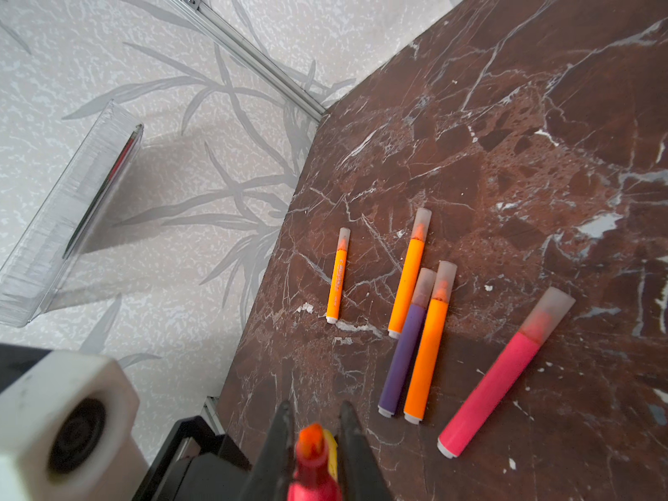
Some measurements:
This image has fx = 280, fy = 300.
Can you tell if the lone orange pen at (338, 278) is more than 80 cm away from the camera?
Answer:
No
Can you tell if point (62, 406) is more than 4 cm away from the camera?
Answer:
Yes
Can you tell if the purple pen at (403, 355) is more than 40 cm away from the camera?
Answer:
No
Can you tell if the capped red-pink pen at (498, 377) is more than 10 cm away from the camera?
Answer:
Yes
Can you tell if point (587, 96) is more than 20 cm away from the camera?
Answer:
Yes
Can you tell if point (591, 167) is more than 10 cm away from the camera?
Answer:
Yes
